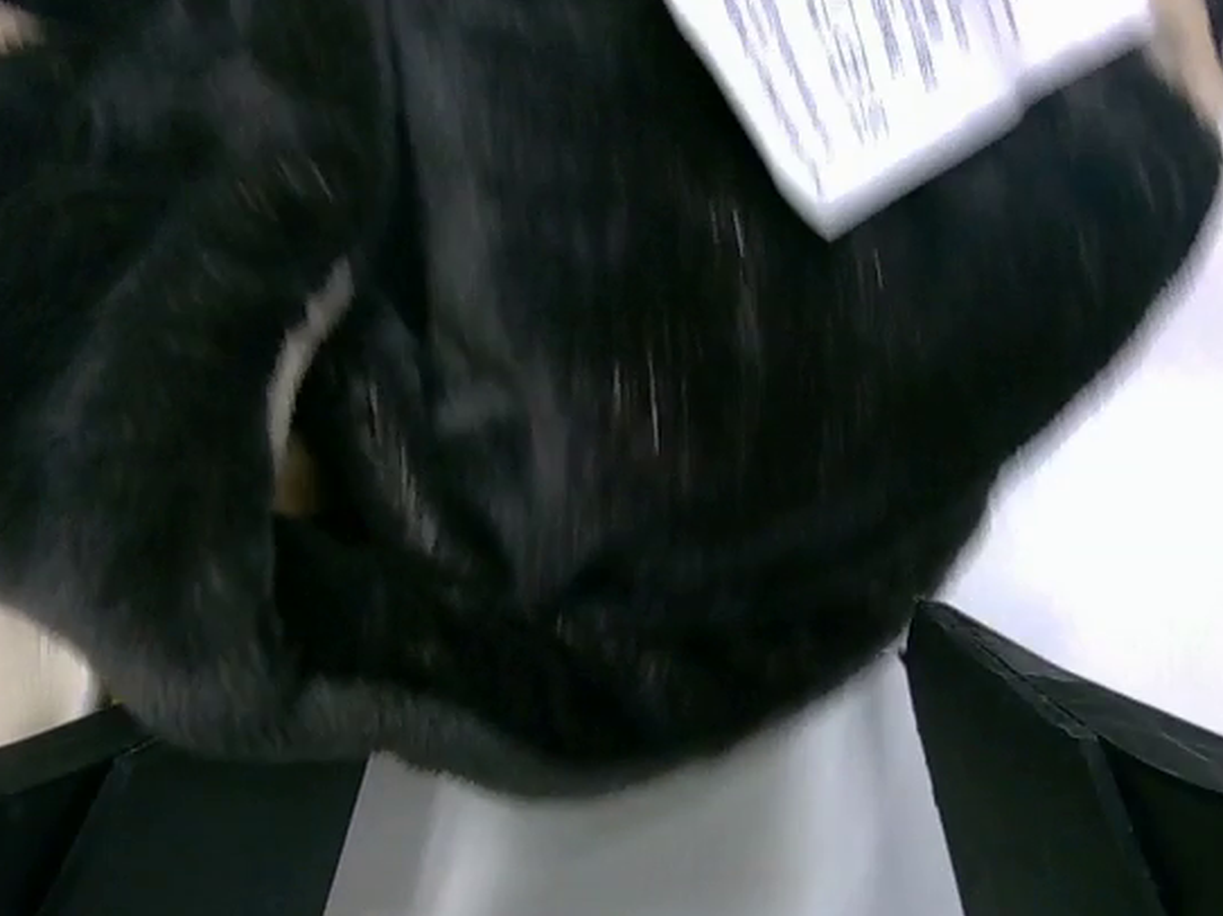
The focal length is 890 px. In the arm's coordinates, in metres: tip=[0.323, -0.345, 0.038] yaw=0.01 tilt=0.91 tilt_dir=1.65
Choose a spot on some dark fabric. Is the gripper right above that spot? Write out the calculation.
Dark fabric: at (585, 420)
Spot straight below the gripper: (661, 608)
Error right in the image ≈ -0.002 m
Error up in the image ≈ 0.028 m
Image right, in the arm's axes = (cos(yaw), sin(yaw)) = (cos(0.01), sin(0.01)) = (1.000, 0.010)
Image up, in the arm's axes = (-sin(yaw), cos(yaw)) = (-0.010, 1.000)
Move = error right · image right + error up · image up = -0.002 · (1.000, 0.010) + 0.028 · (-0.010, 1.000) = (-0.002, 0.028) m
Target = tip + move = (0.323, -0.345) + (-0.002, 0.028) = (0.321, -0.317) m
Distance to move = √((-0.002)² + 0.028²) = 0.028 m
Lined up (within 0.02 m)? 0.028 ≥ 0.02, so no
